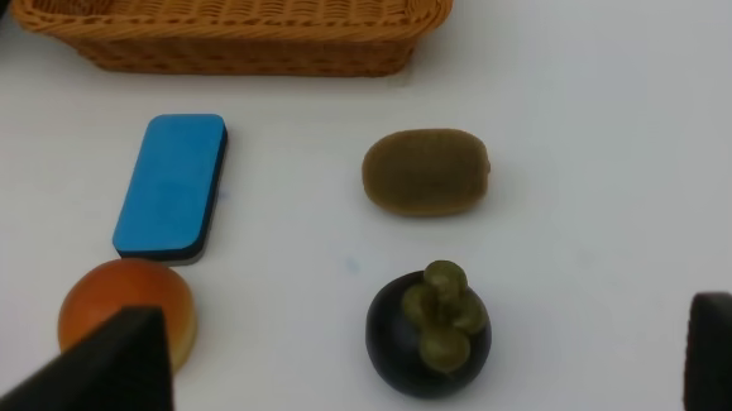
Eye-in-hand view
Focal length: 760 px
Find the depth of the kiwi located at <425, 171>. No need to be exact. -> roughly 0.45 m
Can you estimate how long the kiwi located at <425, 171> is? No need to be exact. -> roughly 0.08 m
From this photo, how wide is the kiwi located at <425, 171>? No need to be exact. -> roughly 0.05 m
